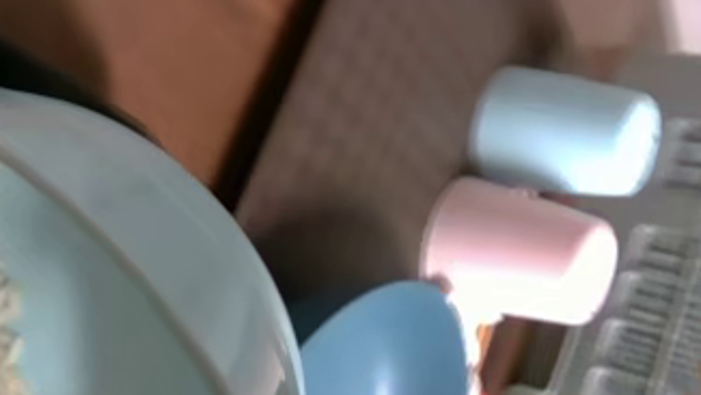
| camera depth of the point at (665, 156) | 0.587 meters |
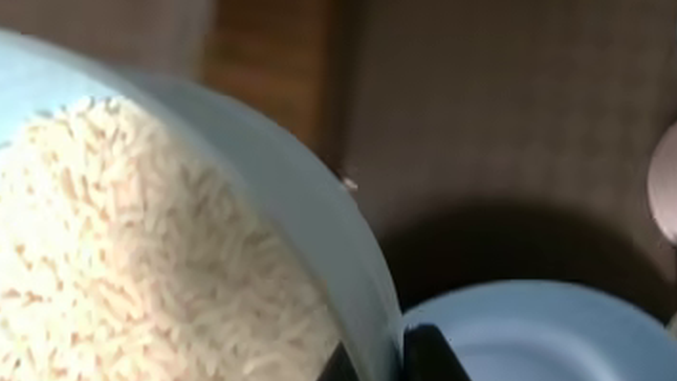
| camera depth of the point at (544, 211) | 0.296 meters |
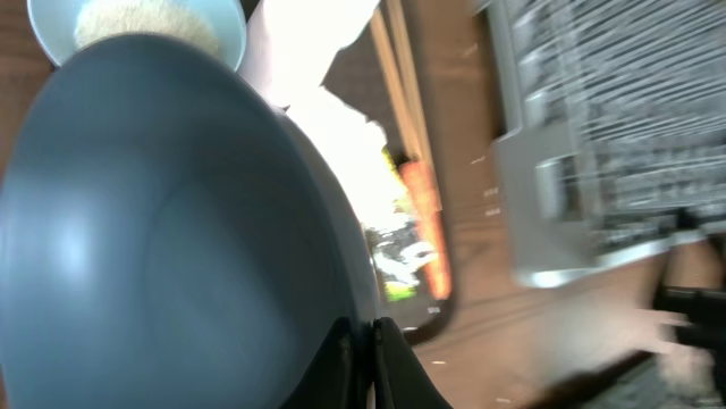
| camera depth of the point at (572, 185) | 0.347 meters |
